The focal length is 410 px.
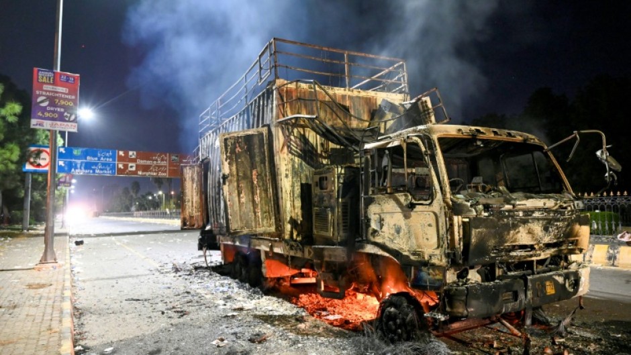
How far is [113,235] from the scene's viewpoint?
26.4 meters

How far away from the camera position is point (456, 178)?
4680 millimetres

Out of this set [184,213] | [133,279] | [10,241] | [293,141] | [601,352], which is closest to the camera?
[601,352]

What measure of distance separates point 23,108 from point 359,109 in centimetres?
3022

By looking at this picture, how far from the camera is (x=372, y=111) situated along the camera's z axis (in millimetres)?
7562

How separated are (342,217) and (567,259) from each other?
275cm

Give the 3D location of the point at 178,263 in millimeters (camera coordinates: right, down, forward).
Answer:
(-4106, 2583, 12453)

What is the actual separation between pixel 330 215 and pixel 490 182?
219cm

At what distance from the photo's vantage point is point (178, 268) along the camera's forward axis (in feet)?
37.7

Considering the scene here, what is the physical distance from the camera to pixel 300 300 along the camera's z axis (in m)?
7.37

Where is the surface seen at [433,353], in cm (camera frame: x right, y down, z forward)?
(121, 181, 425)

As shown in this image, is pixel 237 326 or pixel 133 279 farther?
pixel 133 279

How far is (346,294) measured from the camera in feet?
22.5

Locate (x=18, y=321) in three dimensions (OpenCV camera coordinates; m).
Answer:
(-4.07, 1.98, 5.68)

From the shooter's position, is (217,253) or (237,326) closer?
(237,326)

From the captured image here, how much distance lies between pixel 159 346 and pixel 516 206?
4.42 m

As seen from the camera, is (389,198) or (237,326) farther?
(237,326)

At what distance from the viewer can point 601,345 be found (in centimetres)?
453

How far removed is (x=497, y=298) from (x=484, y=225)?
29.5 inches

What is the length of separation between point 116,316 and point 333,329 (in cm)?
356

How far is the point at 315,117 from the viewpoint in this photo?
20.9ft

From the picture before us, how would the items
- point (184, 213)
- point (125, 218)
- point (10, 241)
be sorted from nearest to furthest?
1. point (184, 213)
2. point (10, 241)
3. point (125, 218)

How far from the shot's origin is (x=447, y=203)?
13.6ft
